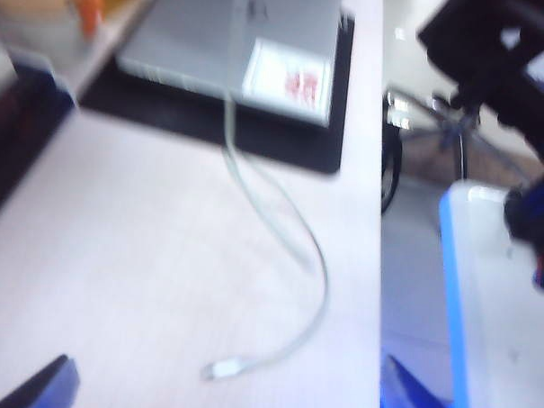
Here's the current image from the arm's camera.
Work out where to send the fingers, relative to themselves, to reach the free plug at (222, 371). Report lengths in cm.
left by 2.1, down by 16.7, forward by 13.1

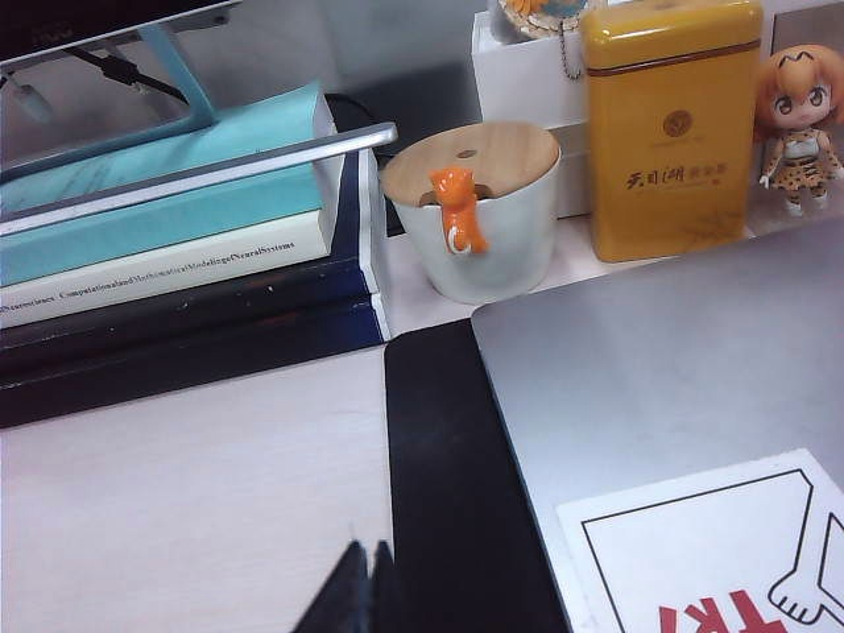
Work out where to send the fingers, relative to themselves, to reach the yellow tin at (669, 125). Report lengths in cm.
right by 13.0, up by 0.0, forward by 26.5

